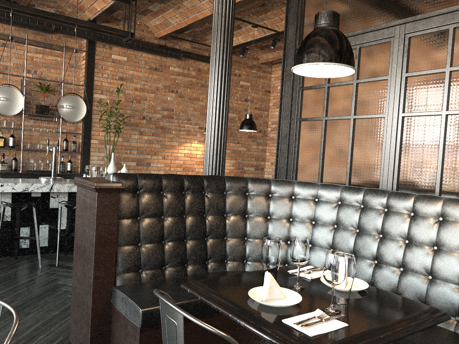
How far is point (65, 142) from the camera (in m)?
6.784
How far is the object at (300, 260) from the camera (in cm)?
189.4
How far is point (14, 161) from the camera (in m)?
6.344
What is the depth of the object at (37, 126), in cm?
661.2
